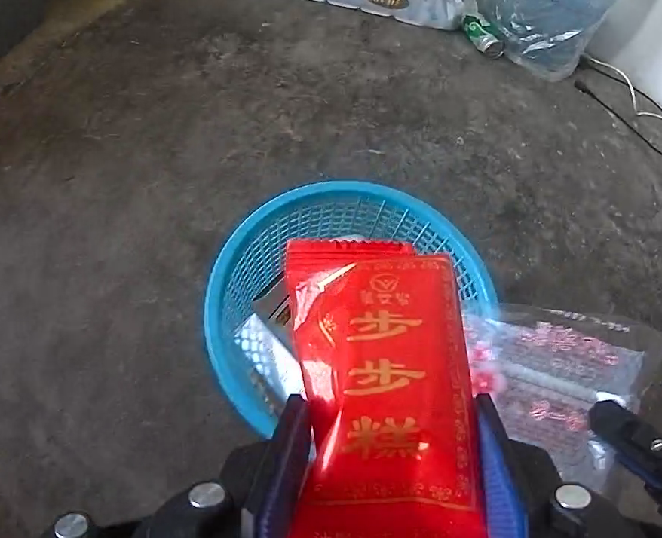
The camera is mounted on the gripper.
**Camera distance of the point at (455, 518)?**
~9.0cm

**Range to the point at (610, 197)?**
~78.2cm

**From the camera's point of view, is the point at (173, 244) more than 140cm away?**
nope

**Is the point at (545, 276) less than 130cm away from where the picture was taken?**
yep

